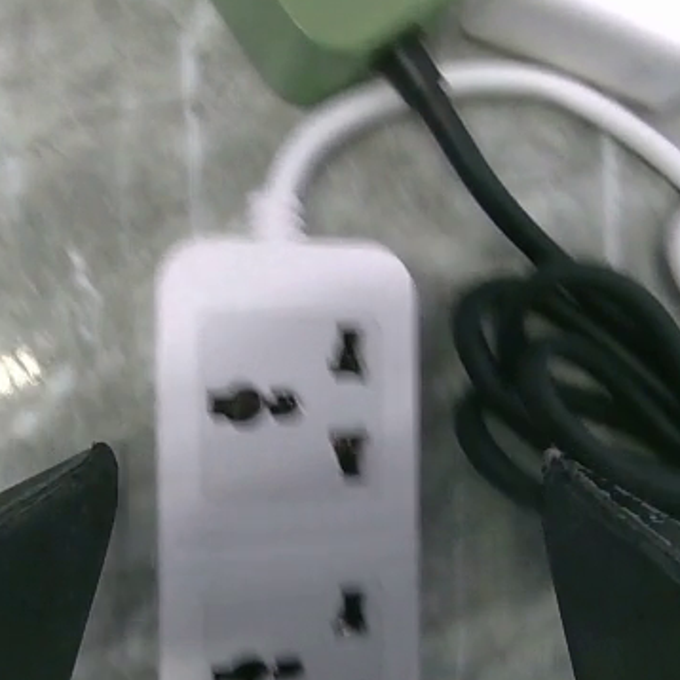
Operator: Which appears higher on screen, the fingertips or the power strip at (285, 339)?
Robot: The power strip at (285, 339)
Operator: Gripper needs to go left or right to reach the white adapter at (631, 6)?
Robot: Right
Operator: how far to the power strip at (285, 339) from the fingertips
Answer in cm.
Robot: 2.9 centimeters
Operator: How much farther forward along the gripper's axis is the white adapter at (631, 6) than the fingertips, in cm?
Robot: 8.4 centimeters
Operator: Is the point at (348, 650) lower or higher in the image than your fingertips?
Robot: Lower
